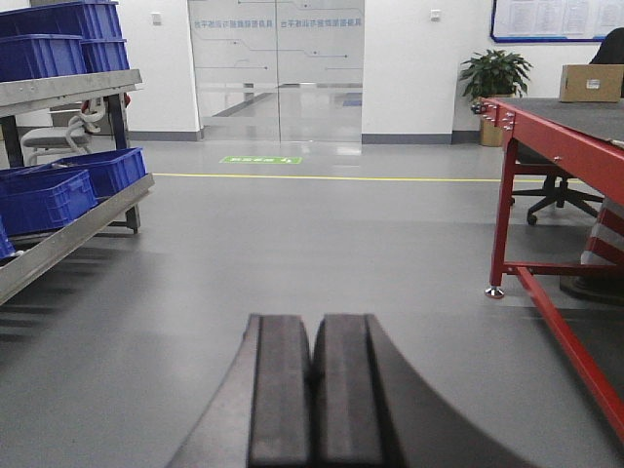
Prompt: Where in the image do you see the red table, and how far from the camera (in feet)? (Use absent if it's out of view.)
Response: (556, 121), 5.1 ft

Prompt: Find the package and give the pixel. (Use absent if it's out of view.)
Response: (592, 82)

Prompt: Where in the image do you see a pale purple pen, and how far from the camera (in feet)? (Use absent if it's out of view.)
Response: absent

